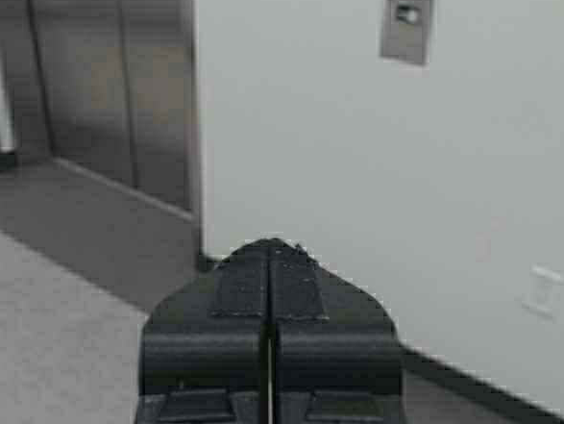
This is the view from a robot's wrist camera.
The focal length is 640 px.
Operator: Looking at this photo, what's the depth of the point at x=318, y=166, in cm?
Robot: 165.9 centimetres
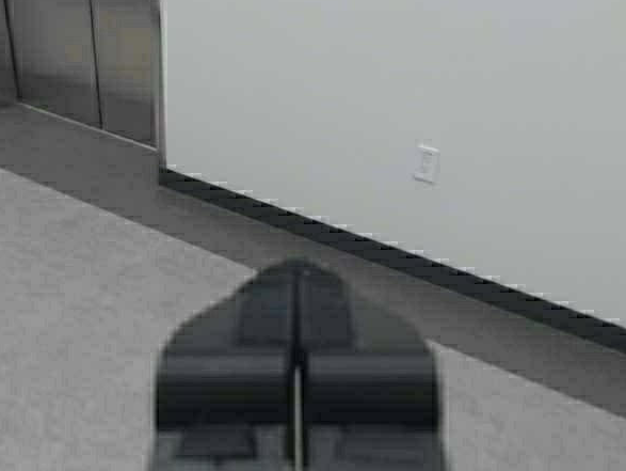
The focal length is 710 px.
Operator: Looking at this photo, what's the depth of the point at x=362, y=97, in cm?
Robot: 212.8 centimetres
